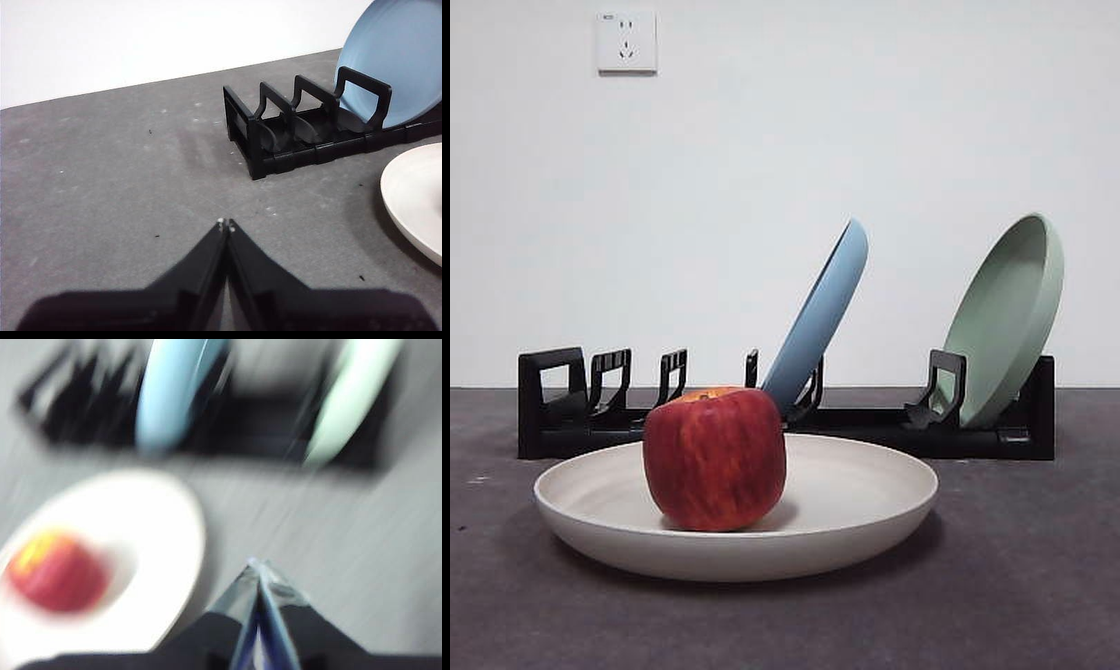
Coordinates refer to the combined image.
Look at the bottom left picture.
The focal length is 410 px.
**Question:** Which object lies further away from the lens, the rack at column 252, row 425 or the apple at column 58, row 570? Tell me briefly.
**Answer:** The more distant is the rack.

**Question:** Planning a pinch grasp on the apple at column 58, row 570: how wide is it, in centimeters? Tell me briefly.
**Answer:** Probably around 7.2 cm.

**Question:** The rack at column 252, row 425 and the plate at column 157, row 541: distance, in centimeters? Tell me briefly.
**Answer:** roughly 17.6 cm

